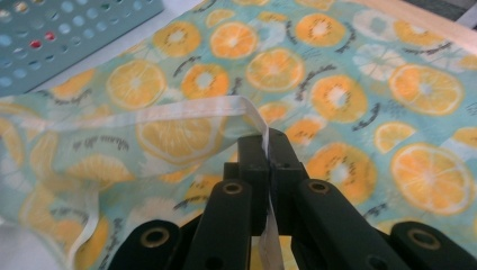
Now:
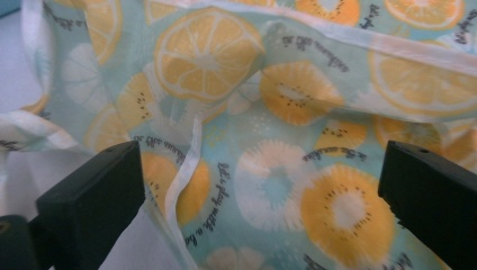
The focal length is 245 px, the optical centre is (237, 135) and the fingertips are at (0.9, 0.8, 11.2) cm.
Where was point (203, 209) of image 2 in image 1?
[99, 256]
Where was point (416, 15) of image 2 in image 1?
[269, 82]
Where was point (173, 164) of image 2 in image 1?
[79, 225]
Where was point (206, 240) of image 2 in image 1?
out of view
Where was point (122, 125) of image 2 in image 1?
[42, 202]
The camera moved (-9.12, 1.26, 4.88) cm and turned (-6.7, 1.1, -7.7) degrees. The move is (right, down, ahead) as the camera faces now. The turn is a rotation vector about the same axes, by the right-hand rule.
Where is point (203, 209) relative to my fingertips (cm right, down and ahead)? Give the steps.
In image 1: (99, 256)
Lens distortion: small
Without the rotation = (99, 256) rotated by (6.7, -1.1, 7.7) degrees = (86, 205)
Shift in x = 86 − 203 = -117 px
Pixels from centre = 86 − 237 = -151 px
Depth = (focal length × move right − pixels from centre × move ahead) ÷ shift = (245 × (-9.12) − (-151) × 4.88) ÷ (-117) = (-2234.4 − (-736.88)) ÷ (-117) = -1497.52 ÷ (-117) = 12.8 cm
Right of the camera = (x − centre x) × depth ÷ focal length = (203 − 237) × 12.8 ÷ 245 = -1.8 cm
Down from the camera = (y − centre y) × depth ÷ focal length = (209 − 135) × 12.8 ÷ 245 = 3.9 cm
Offset = (right, down, depth) − fingertips = (-1.8, 3.9, 12.8) − (0.9, 0.8, 11.2) = (-2.7, 3.1, 1.6) cm
Between the fingers? no
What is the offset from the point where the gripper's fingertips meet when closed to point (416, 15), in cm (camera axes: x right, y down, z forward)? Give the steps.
In image 1: (269, 82)
Lens distortion: small
Without the rotation = (269, 82) rotated by (6.7, -1.1, 7.7) degrees = (274, 56)
Shift in x = 274 − 416 = -142 px
Pixels from centre = 274 − 237 = 37 px
Depth = (focal length × move right − pixels from centre × move ahead) ÷ shift = (245 × (-9.12) − 37 × 4.88) ÷ (-142) = (-2234.4 − 180.56) ÷ (-142) = -2414.96 ÷ (-142) = 17.0 cm
Right of the camera ≈ 12.6 cm
Down from the camera ≈ -8.4 cm
Offset = (right, down, depth) − fingertips = (12.6, -8.4, 17.0) − (0.9, 0.8, 11.2) = (11.7, -9.2, 5.8) cm
Between the fingers? no
